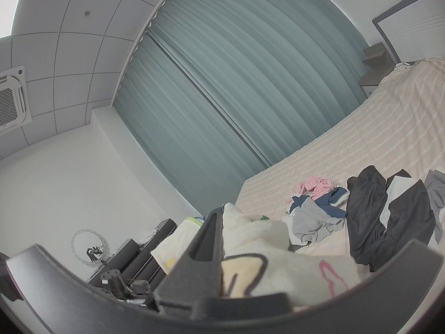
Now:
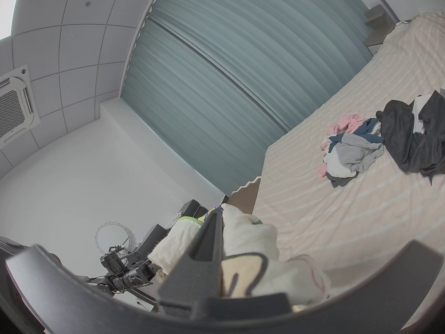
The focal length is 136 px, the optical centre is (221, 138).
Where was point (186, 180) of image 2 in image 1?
[165, 199]
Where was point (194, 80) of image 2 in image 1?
[181, 103]
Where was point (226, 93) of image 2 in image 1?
[211, 121]
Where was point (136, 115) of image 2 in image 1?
[124, 127]
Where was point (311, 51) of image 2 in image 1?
[300, 89]
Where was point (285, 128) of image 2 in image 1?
[266, 163]
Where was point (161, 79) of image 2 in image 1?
[151, 96]
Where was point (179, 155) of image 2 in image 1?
[162, 172]
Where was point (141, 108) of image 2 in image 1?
[130, 120]
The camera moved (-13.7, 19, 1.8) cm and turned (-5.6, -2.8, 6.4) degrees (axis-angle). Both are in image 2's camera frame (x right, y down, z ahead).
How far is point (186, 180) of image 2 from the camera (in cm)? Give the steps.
In image 1: (165, 199)
Lens distortion: too large to triangulate
Depth ≈ 216.9 cm
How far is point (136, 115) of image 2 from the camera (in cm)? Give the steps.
In image 1: (124, 127)
Lens distortion: too large to triangulate
Depth ≈ 227.2 cm
